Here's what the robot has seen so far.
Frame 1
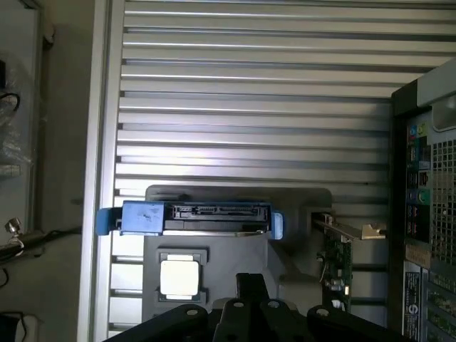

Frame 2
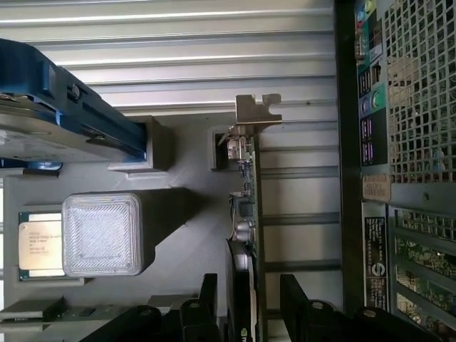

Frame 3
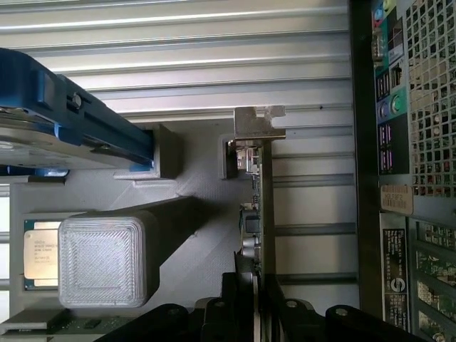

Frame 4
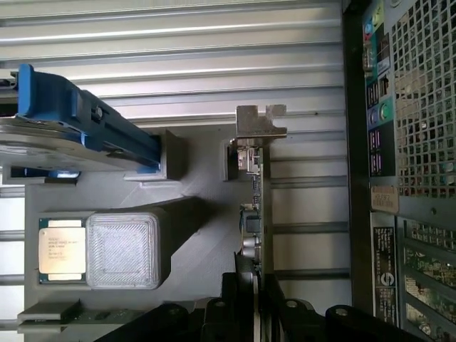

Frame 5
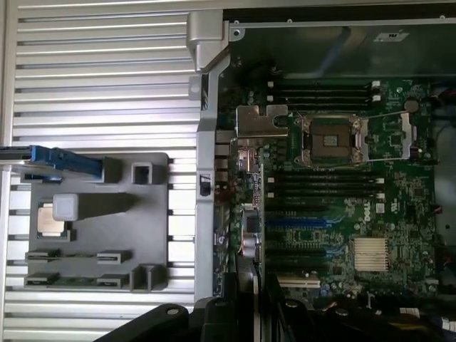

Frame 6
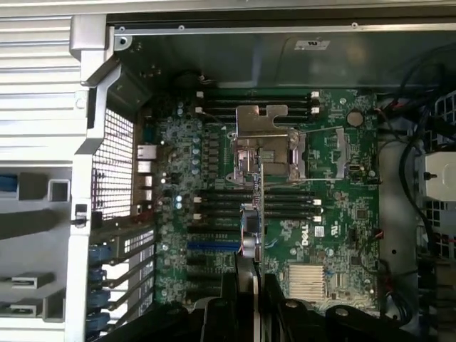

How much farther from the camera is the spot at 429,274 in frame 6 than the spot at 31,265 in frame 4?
4.9 cm.
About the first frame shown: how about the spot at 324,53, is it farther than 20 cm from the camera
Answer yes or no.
Yes.
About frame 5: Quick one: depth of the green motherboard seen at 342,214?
Roughly 39.4 cm.
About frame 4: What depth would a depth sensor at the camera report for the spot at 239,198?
Roughly 24.0 cm.
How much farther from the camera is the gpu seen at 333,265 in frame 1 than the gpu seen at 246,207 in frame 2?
10.0 cm.
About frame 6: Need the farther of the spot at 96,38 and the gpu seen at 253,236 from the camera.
The spot at 96,38.
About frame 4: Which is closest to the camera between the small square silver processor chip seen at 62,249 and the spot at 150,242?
The spot at 150,242.
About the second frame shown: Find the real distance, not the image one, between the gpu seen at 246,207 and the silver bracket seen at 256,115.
Roughly 6.6 cm.
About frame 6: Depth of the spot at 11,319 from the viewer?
Roughly 39.6 cm.
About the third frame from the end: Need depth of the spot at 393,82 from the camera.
Roughly 18.4 cm.
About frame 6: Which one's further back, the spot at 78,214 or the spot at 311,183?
The spot at 311,183.
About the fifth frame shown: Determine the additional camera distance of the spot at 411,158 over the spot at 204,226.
Roughly 13.8 cm.
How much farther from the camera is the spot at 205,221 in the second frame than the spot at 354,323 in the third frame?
14.6 cm.
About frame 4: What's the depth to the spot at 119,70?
Roughly 25.6 cm.
